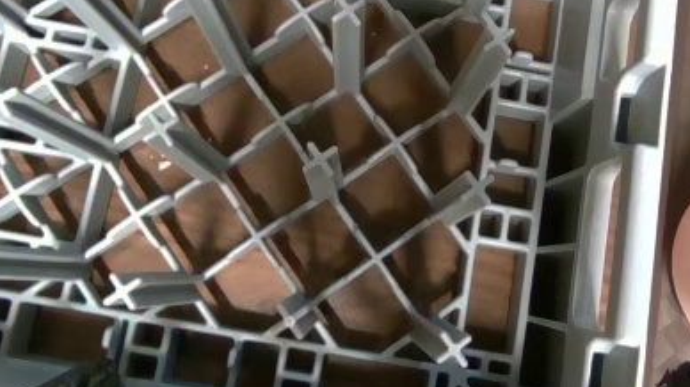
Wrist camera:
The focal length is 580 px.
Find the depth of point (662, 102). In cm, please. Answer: About 18.8 cm from the camera.
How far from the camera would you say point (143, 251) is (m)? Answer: Roughly 0.279 m from the viewpoint.
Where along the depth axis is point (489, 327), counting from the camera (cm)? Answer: Maybe 26.9 cm.
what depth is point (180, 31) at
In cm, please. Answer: It's about 29.5 cm away.
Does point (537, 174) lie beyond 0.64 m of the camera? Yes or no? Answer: no
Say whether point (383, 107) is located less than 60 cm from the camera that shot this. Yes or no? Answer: yes
